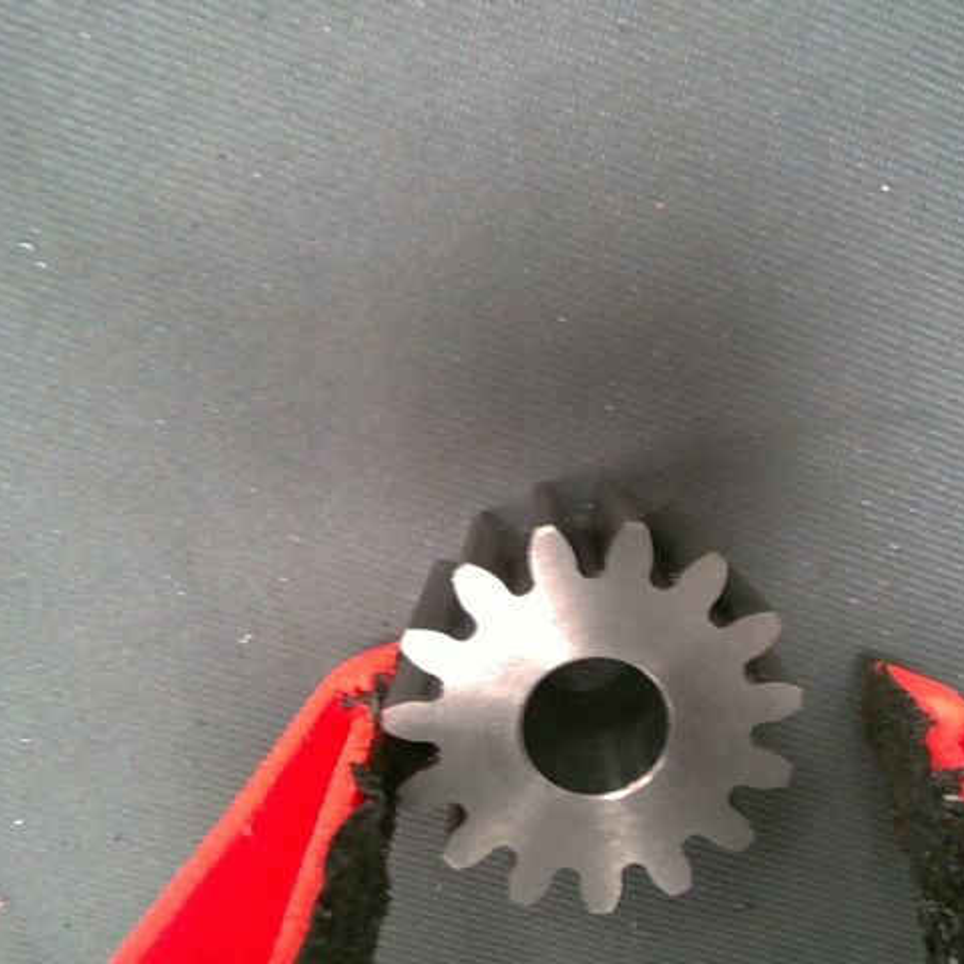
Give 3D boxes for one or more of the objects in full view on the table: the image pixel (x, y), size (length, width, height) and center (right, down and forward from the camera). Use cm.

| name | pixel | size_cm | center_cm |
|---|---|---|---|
| metal gear | [587, 699] | [3.7, 3.7, 2.6] | [1.1, 2.1, 8.6] |

